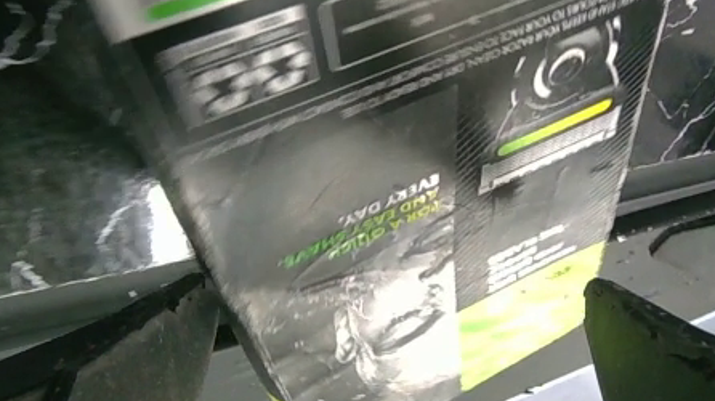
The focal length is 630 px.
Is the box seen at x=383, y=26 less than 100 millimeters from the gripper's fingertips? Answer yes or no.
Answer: yes
